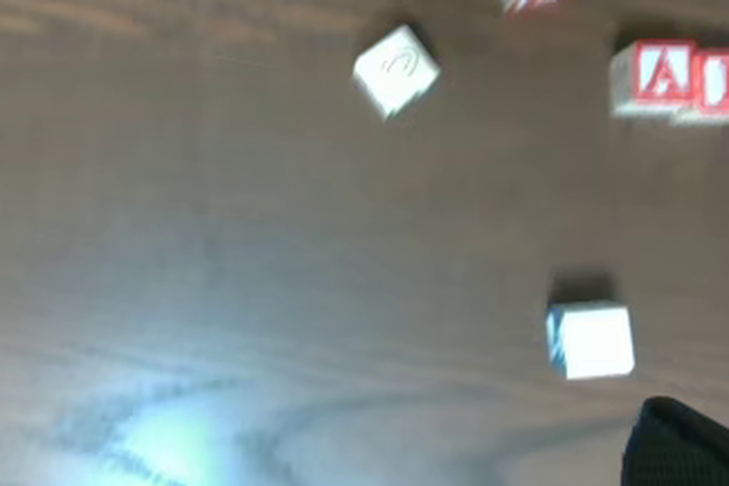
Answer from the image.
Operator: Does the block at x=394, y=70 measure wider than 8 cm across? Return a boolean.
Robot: false
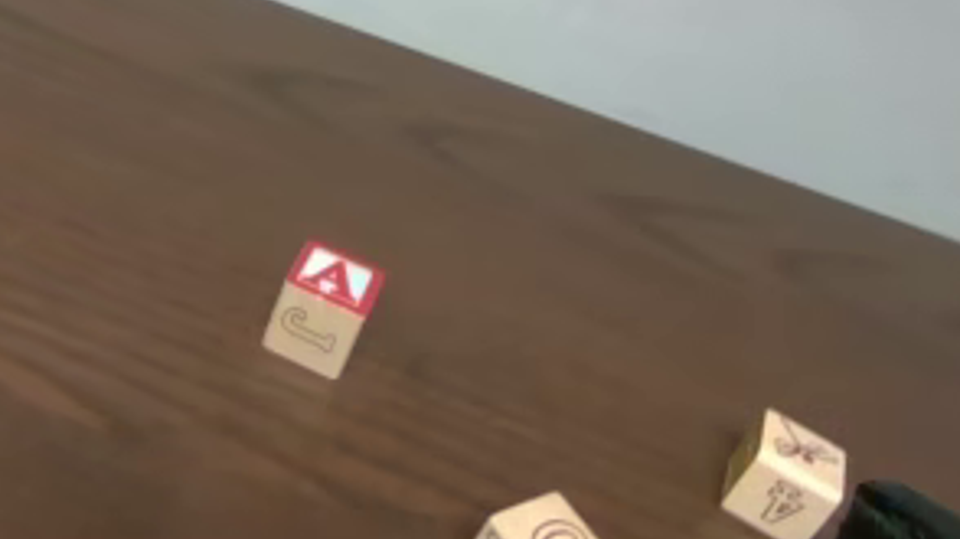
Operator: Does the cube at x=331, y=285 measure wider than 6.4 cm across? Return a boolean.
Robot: false
